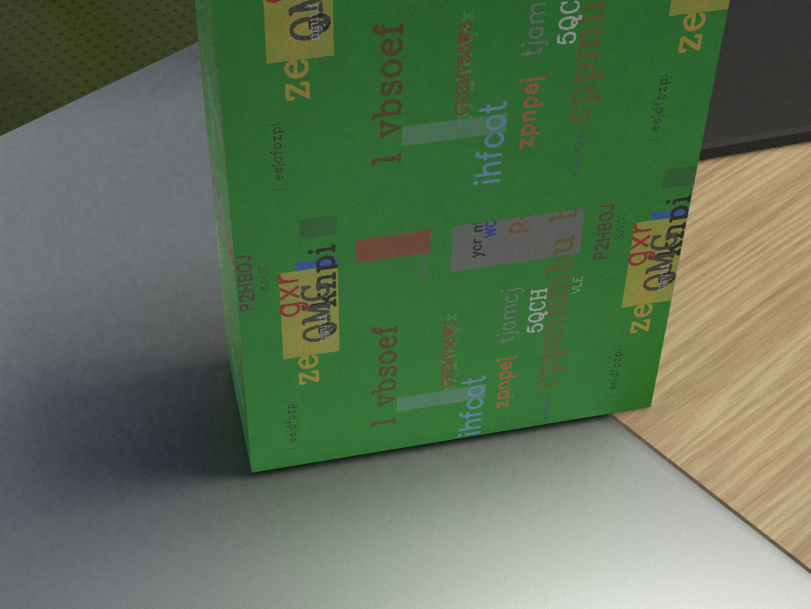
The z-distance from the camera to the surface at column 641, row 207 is 504 mm.
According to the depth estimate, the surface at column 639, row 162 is 489 mm from the camera.
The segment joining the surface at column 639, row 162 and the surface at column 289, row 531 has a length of 179 mm.
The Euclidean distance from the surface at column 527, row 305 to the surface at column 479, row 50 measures 112 mm.
